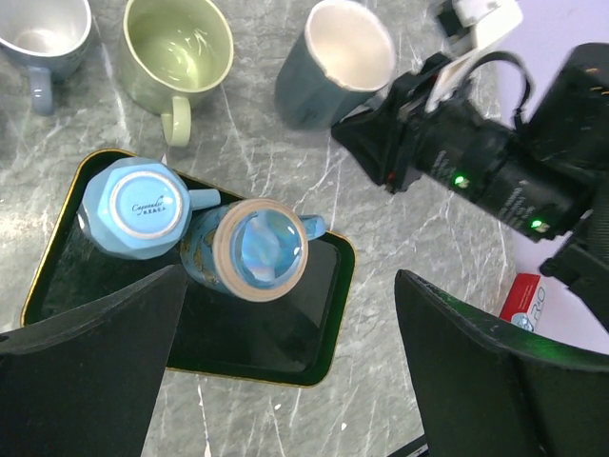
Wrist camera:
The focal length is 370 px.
| the grey mug at x=43, y=33 z-depth | 0.321 meters |
| estimated depth of the pale green mug at x=176, y=52 | 0.379 meters |
| farther target (the surface at x=221, y=166, the light blue mug at x=142, y=205) | The surface at x=221, y=166 |
| the upright butterfly-patterned mug at x=259, y=252 range from camera | 0.297 meters |
| further back: the surface at x=482, y=370 or the black tray at x=285, y=336 | The black tray at x=285, y=336 |
| farthest of the surface at x=386, y=134 and the surface at x=418, y=218 | The surface at x=418, y=218 |
